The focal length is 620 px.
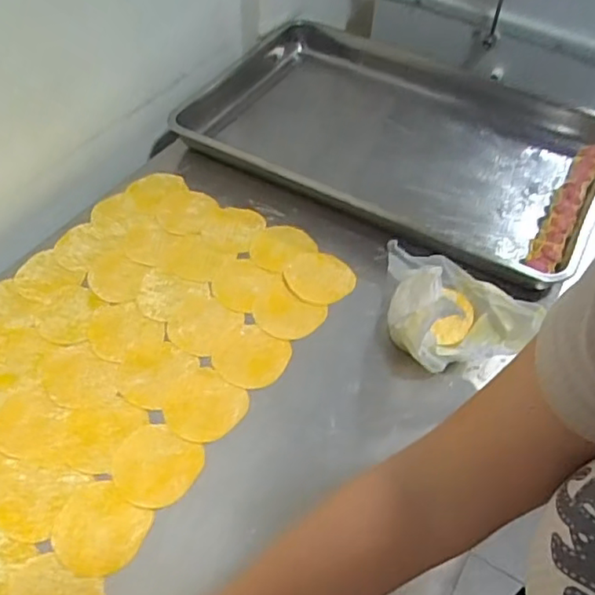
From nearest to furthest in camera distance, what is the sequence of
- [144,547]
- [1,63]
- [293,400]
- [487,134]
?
1. [144,547]
2. [293,400]
3. [1,63]
4. [487,134]

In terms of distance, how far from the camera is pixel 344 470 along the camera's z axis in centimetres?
59.8

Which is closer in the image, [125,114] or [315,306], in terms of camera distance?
[315,306]

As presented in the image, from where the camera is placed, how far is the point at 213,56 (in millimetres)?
1058

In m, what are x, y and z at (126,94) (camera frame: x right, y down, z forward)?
(-0.234, -0.278, 0.845)

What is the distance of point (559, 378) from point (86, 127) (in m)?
0.718

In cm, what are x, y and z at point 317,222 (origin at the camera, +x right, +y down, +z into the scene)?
(2.7, -10.0, 82.5)

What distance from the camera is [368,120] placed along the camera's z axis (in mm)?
1097

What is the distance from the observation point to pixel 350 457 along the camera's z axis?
608 mm

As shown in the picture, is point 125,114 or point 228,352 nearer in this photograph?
point 228,352

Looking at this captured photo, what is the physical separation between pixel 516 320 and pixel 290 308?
25.1cm

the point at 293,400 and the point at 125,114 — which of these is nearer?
the point at 293,400

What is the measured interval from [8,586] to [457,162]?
74.3 centimetres

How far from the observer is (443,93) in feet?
3.195

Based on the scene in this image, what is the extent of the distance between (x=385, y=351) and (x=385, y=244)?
6.36 inches

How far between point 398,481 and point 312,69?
81.2 cm

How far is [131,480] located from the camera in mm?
584

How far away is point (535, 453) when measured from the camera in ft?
1.145

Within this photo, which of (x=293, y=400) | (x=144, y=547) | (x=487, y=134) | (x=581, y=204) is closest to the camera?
(x=144, y=547)

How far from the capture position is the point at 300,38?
107.7 cm

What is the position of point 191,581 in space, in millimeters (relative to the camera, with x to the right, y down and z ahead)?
(-92, 248, 540)

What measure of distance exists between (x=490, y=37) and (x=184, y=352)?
0.740 meters

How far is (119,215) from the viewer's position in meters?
0.820
